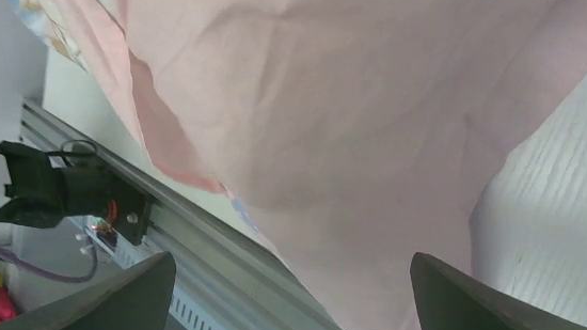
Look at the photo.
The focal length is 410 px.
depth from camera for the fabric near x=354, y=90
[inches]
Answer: 5.8 inches, roughly.
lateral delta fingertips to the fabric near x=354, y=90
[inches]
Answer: 0.9 inches right to line up with the fabric near x=354, y=90.
